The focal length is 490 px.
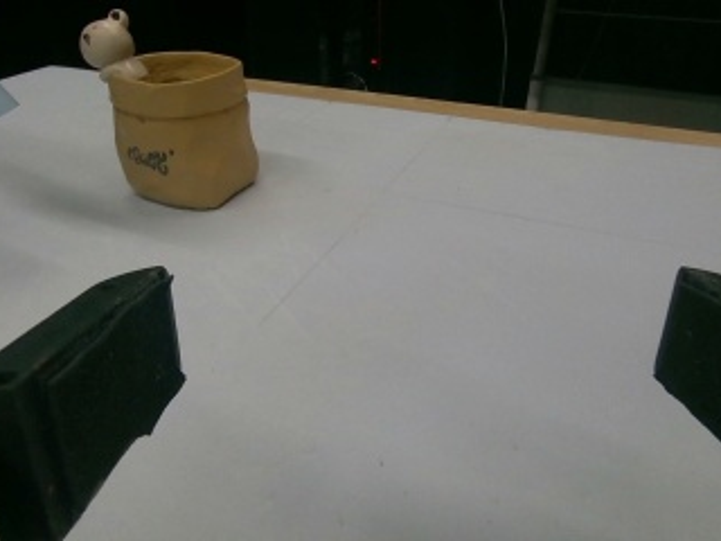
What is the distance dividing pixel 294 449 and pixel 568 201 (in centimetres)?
22.0

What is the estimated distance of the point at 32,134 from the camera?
42.0cm

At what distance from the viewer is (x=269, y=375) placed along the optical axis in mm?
193

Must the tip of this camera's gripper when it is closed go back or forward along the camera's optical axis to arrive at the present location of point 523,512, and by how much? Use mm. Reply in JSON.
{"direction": "forward", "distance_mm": 33}

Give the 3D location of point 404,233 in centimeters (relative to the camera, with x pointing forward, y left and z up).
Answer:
(27.2, -2.5, 2.1)

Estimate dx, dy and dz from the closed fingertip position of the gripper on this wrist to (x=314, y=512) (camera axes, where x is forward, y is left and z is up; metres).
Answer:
(0.036, 0.026, -0.067)

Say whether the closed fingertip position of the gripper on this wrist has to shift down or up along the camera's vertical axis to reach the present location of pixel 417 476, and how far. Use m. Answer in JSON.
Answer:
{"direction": "down", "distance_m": 0.060}

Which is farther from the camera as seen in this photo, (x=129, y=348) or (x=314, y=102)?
(x=314, y=102)

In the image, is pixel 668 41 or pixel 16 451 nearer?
pixel 16 451

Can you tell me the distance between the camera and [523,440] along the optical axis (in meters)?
0.16

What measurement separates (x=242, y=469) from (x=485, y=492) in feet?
0.26

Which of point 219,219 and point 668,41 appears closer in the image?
point 219,219

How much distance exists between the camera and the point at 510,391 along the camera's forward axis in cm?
18.1

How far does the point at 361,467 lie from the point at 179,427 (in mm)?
67

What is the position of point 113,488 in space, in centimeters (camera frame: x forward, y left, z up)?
(15.8, 7.9, -6.9)

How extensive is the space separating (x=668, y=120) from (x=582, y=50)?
0.34 m

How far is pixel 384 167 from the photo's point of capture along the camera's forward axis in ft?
1.12

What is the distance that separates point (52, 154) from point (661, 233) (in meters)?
0.42

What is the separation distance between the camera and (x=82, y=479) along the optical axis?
63mm

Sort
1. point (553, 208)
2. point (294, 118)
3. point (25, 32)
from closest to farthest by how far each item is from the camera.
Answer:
point (553, 208) → point (294, 118) → point (25, 32)

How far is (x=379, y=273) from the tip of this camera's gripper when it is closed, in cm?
13.1

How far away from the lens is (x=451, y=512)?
14.6 centimetres

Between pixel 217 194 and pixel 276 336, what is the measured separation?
4.90 inches

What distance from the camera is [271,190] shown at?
0.32 m

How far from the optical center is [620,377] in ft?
0.60

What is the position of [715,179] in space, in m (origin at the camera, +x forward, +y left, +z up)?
(0.307, -0.229, 0.059)

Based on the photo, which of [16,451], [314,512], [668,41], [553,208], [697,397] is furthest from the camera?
[668,41]
